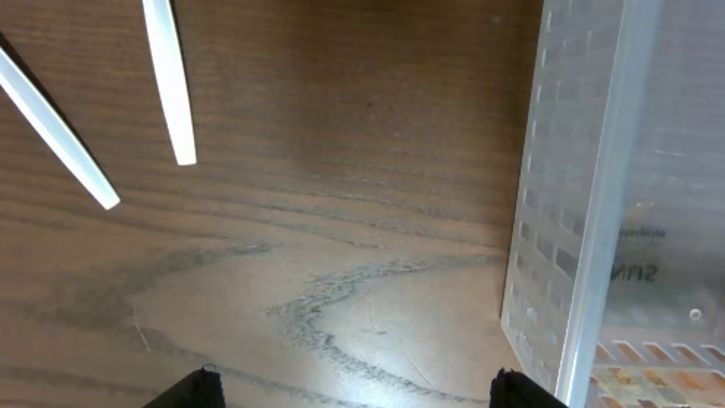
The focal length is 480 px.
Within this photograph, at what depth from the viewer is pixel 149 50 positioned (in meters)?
0.192

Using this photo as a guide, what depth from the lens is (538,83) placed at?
19.6cm

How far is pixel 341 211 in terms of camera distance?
0.207 m

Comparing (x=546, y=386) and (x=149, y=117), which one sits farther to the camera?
(x=149, y=117)

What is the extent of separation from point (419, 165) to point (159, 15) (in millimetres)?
120

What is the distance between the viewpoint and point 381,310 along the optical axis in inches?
8.51

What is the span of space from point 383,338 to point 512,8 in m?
0.150

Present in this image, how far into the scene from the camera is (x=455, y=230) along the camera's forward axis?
211 mm

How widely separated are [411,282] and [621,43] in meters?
0.127

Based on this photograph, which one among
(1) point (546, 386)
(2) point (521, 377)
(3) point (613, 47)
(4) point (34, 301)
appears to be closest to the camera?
(2) point (521, 377)

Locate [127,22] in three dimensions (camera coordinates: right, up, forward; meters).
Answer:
(-0.093, 0.071, 0.189)

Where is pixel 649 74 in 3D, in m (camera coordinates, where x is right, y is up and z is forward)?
(0.117, 0.053, 0.199)

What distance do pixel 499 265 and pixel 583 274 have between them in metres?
0.087

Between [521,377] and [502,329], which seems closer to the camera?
[521,377]

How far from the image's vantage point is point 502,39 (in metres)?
0.196

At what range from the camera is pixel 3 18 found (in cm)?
18.7

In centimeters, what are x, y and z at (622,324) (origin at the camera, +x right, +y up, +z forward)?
(12.1, -5.6, 22.0)

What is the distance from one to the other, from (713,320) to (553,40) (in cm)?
15.1

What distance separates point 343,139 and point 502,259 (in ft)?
0.290

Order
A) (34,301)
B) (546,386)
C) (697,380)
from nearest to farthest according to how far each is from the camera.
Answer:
(546,386)
(697,380)
(34,301)

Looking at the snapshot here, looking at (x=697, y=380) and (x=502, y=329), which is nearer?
(x=697, y=380)

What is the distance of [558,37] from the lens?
7.15 inches

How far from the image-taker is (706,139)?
0.678 feet
